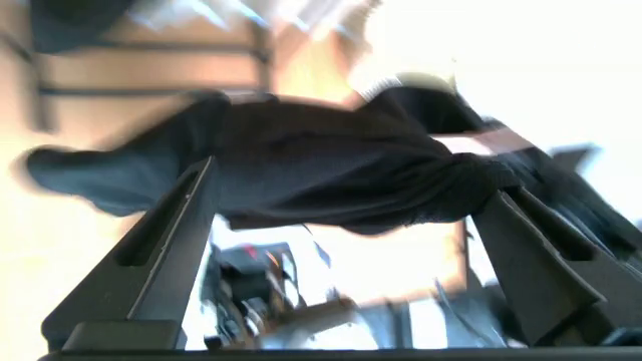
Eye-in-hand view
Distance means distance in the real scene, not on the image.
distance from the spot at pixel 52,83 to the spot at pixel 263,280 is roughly 0.972 m
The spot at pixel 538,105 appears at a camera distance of 1.342 m.
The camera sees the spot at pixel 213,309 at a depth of 0.968 m.
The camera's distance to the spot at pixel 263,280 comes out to 1.052 m.
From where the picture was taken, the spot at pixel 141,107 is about 1.190 m away.
